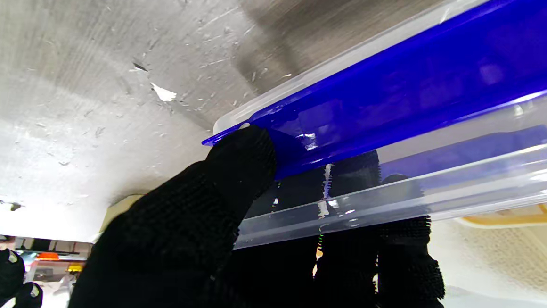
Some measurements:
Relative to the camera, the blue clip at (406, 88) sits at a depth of 8.6 cm.
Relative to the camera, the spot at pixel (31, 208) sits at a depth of 50.2 cm.
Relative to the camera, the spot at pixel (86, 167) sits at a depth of 30.1 cm.
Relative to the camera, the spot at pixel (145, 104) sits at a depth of 18.0 cm.
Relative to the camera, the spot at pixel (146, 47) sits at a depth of 13.5 cm.
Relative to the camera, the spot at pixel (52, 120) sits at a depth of 20.2 cm.
